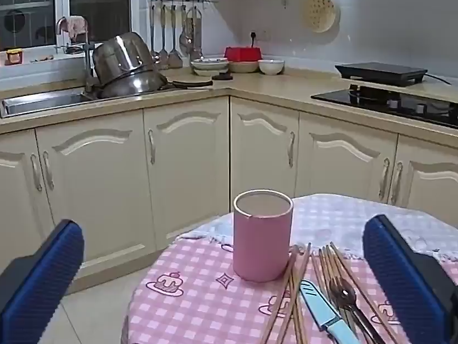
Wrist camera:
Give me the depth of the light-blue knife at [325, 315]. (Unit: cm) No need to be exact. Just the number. 36
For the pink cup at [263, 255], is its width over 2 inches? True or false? true
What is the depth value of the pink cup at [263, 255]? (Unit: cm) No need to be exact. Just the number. 43
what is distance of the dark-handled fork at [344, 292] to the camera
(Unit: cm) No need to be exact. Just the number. 39
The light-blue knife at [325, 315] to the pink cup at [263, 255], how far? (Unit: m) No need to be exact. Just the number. 0.12
